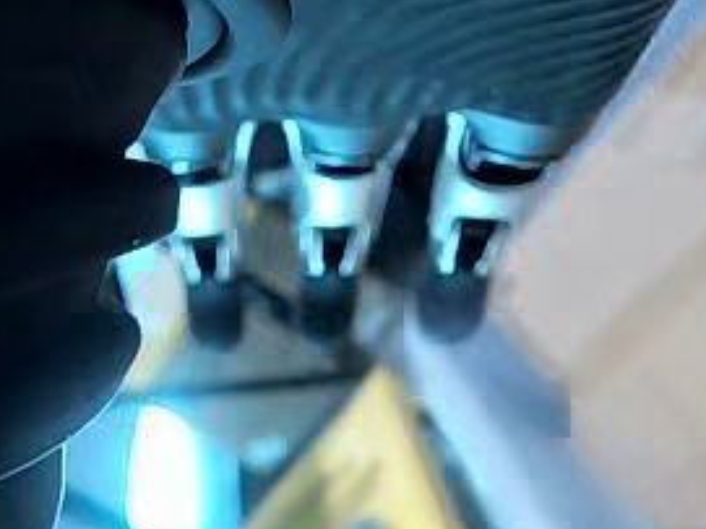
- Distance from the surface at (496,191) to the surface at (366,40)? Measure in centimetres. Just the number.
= 6
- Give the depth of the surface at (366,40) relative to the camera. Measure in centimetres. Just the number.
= 10
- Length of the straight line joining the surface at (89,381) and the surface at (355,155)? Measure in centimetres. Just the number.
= 8
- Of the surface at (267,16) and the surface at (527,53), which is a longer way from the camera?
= surface at (527,53)
